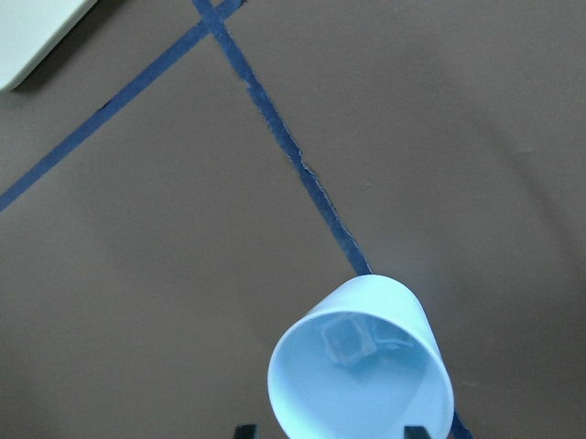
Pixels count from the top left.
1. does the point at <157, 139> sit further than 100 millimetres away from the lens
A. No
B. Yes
B
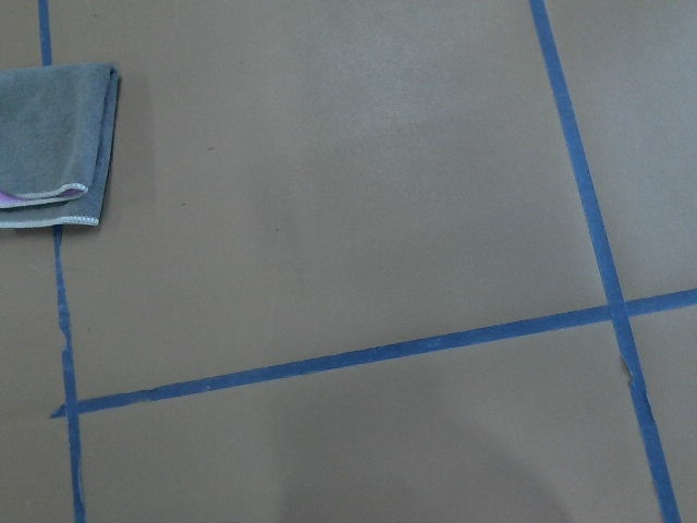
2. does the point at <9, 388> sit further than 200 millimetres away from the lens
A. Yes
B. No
A
